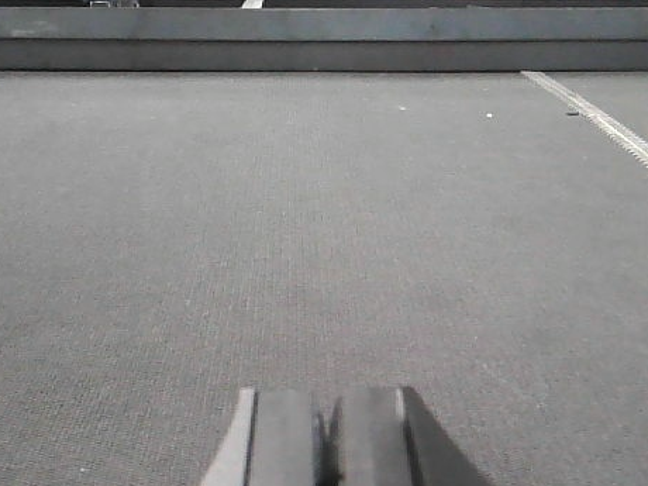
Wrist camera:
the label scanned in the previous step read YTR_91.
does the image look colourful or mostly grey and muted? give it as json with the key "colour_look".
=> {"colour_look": "mostly grey and muted"}
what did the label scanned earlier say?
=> YTR_91
Report the depth difference of the point at [610, 66] with respect to the point at [214, 228]. Reply in plain English.
=> 46.9 centimetres more distance.
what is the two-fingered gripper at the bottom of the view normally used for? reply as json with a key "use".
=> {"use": "gripping and picking up objects"}
What distance is the point at [612, 245] from the camera at? Reply in plain English.
=> 48.1 centimetres from the camera.
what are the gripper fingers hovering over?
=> a flat grey textured surface
